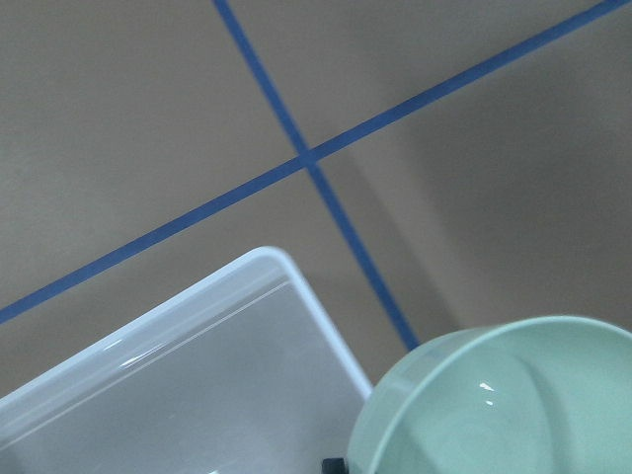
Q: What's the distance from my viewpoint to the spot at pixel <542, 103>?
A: 32.9 centimeters
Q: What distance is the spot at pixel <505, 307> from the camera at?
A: 32.0 centimeters
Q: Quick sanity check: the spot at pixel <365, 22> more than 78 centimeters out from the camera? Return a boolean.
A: false
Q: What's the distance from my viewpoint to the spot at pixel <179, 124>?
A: 34.8 centimeters
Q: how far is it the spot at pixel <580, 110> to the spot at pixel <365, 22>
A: 16.8 centimeters
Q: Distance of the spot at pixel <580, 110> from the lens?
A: 32.7 centimeters
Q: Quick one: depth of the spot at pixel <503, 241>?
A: 32.4 centimeters
